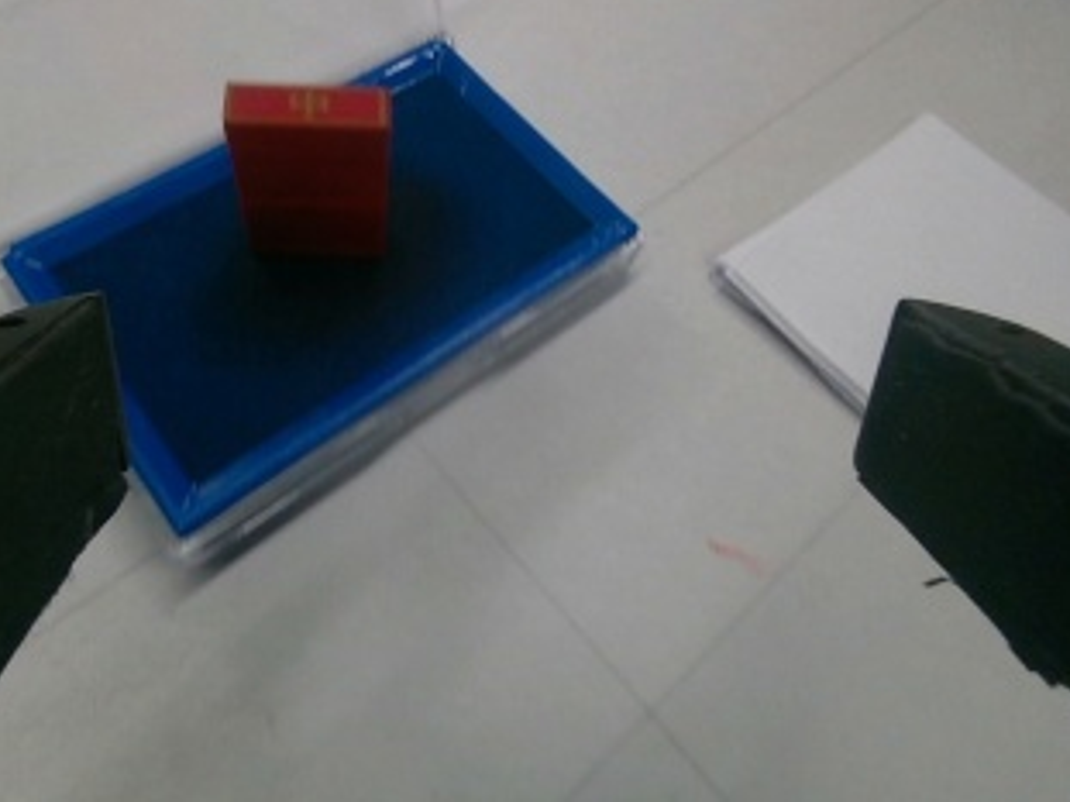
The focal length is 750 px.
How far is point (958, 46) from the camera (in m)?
0.258
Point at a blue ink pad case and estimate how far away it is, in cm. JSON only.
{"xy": [314, 342], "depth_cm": 17.0}
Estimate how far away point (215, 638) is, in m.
0.154
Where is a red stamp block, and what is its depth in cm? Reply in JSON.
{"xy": [304, 166], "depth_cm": 15.3}
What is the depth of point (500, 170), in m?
0.197
